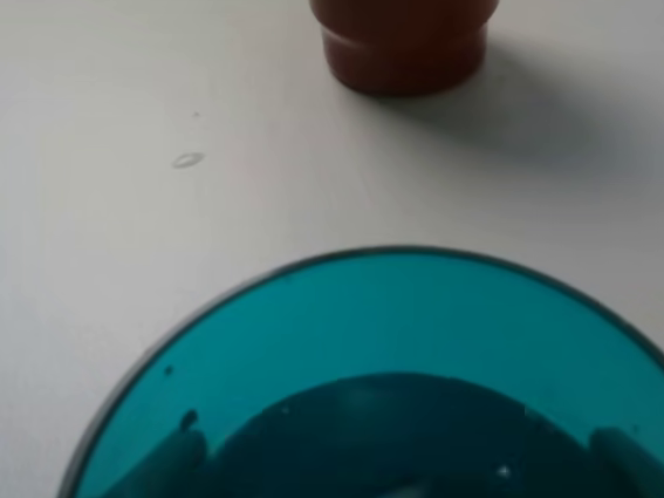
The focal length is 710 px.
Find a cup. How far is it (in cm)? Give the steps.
Position in the image: (396, 40)
Opposite edges: (323, 40), (485, 40)
Span in the image = 485 − 323 = 162 px
Physical span ≈ 6.5 cm
Depth = focal length × physical span ÷ span in the image = 710 × 6.5 ÷ 162 = 28.5 cm
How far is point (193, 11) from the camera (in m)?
0.338
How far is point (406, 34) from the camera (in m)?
0.264
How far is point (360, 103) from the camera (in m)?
0.286
